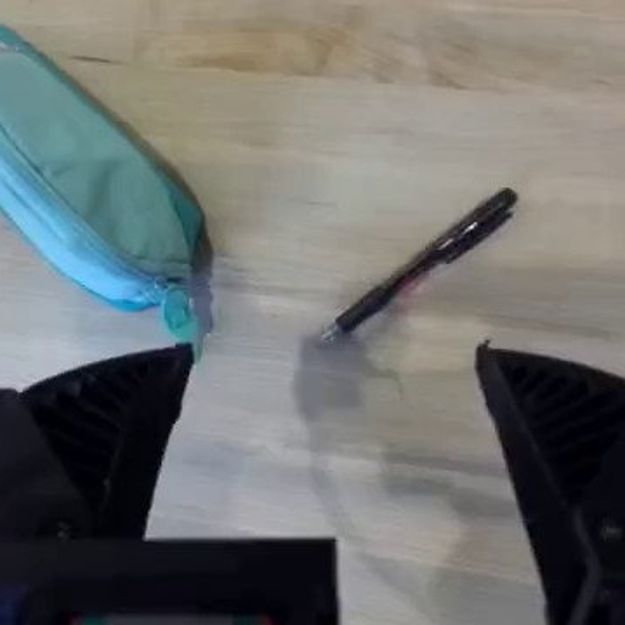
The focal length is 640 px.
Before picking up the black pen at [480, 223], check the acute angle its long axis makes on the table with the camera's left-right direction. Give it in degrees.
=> About 38°
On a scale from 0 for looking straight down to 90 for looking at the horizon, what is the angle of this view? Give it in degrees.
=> About 9°
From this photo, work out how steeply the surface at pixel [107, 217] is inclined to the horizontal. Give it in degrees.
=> About 60°
